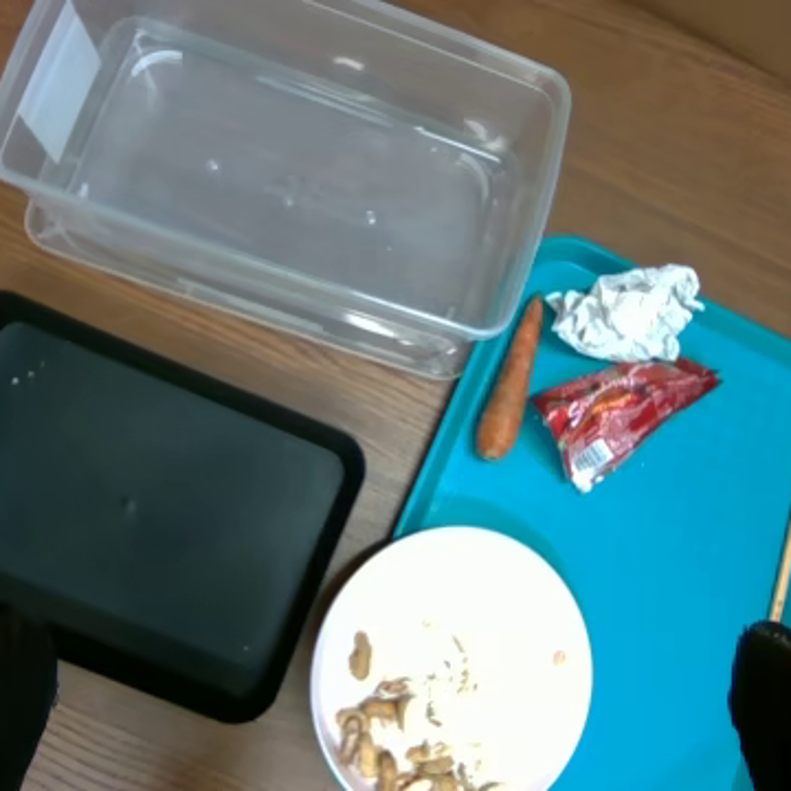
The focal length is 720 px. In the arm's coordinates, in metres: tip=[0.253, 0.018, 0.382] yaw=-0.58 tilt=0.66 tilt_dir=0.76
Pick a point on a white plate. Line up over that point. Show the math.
White plate: at (453, 578)
Where the gripper would land: (288, 556)
Offset right in the picture ~ 0.108 m
Offset up in the picture ~ -0.013 m
Picture right, in the arm's axes = (cos(yaw), sin(yaw)) = (cos(-0.58), sin(-0.58)) = (0.836, -0.548)
Picture up, in the arm's axes = (-sin(yaw), cos(yaw)) = (0.548, 0.836)
Move = offset right * picture right + offset up * picture up = 0.108 * (0.836, -0.548) + (-0.013) * (0.548, 0.836) = (0.083, -0.070) m
Goal = tip + move = (0.253, 0.018) + (0.083, -0.070) = (0.336, -0.052) m
Distance to move = sqrt(0.083**2 + (-0.070)**2) = 0.109 m
Lined up before moving (within 0.02 m)? 0.109 >= 0.02, so no
